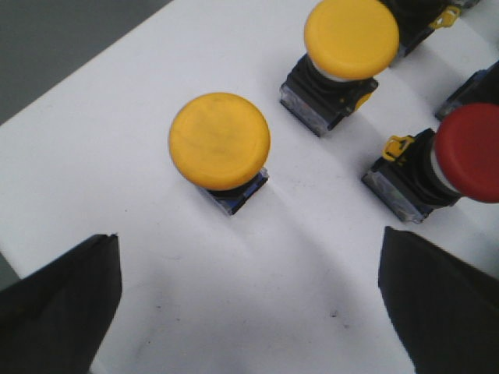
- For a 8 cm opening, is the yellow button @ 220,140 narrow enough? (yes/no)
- Yes
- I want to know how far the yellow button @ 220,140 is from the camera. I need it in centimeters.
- Estimated at 14.0 cm.
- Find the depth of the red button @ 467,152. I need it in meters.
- That's 0.140 m.
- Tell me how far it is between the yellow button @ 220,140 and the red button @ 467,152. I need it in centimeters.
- Close to 9.0 cm.
